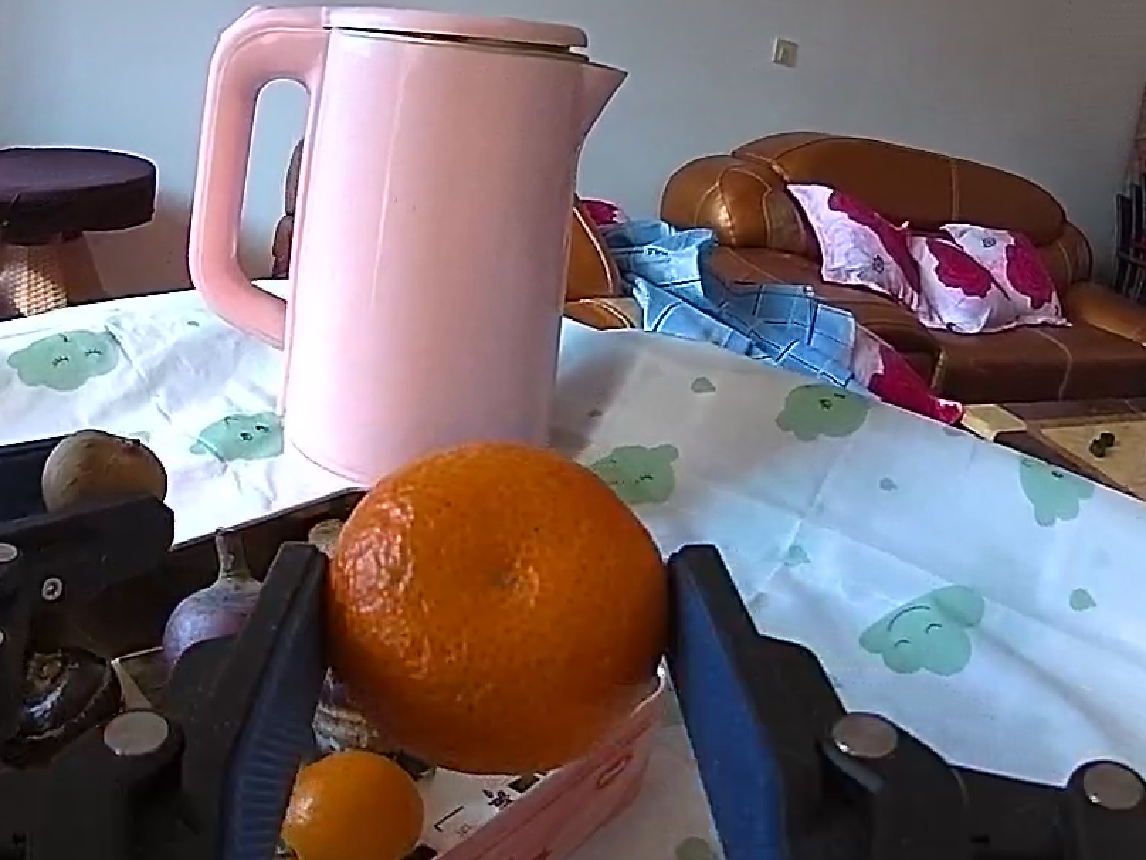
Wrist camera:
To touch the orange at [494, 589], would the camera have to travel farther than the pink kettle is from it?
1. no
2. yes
1.
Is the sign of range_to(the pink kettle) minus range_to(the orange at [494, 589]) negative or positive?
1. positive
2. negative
1.
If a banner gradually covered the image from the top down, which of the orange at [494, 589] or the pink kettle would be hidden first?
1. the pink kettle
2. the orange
1.
